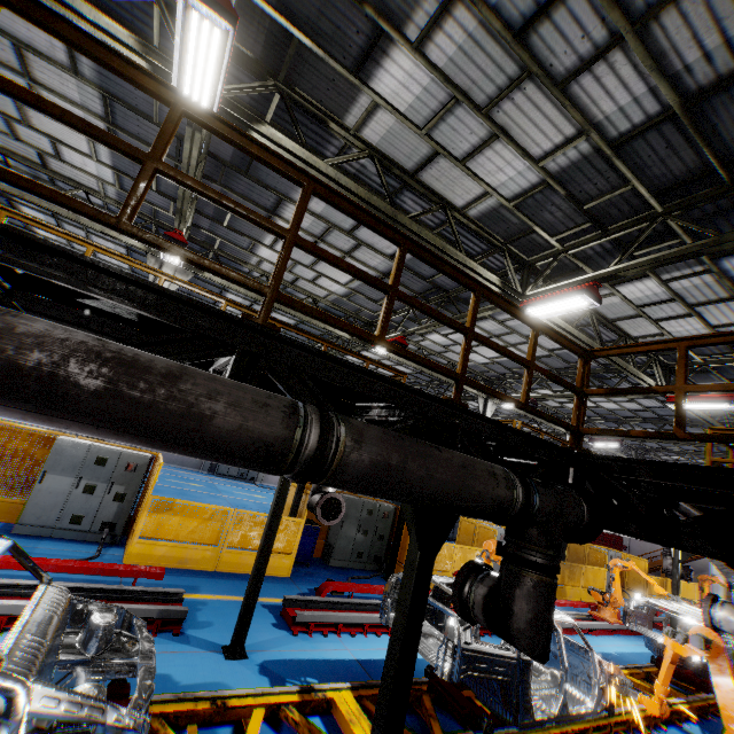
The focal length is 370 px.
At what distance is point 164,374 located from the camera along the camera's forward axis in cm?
191

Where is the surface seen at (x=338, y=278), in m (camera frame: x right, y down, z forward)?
(-0.97, -3.07, 12.66)

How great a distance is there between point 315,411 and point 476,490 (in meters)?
1.45

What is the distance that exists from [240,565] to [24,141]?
1243 cm

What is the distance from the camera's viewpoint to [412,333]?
12625 mm

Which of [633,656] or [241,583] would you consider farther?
[633,656]

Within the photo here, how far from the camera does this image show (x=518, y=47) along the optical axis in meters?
4.87

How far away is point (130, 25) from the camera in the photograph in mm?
5973

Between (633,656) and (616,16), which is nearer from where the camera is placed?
(616,16)

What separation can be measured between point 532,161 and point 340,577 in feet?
38.1

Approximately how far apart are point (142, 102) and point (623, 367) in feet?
45.4

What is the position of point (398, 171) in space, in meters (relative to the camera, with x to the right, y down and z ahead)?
(0.62, -3.87, 7.27)

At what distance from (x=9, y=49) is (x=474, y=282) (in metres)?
10.0

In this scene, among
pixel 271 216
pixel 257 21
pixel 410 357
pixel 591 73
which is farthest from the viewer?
pixel 271 216

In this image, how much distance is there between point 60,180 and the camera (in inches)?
424

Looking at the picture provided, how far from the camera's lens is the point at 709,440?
137 inches

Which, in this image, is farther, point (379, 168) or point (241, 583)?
point (241, 583)

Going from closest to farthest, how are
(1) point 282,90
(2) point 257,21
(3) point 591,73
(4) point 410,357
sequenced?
(4) point 410,357
(3) point 591,73
(2) point 257,21
(1) point 282,90

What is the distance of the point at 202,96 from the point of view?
203 inches

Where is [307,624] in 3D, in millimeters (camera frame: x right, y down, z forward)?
(-1171, 5103, 7273)

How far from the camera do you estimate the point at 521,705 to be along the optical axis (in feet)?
16.9

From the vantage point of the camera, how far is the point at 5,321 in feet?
5.33

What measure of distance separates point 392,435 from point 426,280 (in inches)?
364
